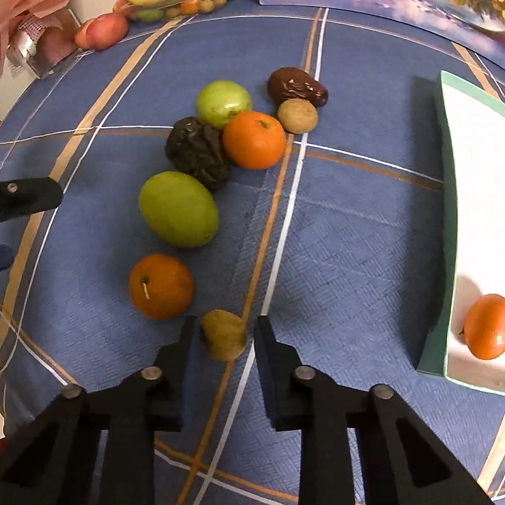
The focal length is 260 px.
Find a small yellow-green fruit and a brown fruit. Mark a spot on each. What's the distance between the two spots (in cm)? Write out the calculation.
Small yellow-green fruit: pixel (224, 330), depth ≈ 12.0 cm
Brown fruit: pixel (297, 115), depth ≈ 14.8 cm
Gap in the image plane ≈ 13.4 cm
Depth gap = 14.8 − 12.0 = 2.8 cm
Distance = √(gap in the image plane² + depth gap²) = √(13.4² + 2.8²) = 13.7 cm
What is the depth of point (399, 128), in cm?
14.5
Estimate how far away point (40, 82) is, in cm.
37.7
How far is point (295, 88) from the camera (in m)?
0.149
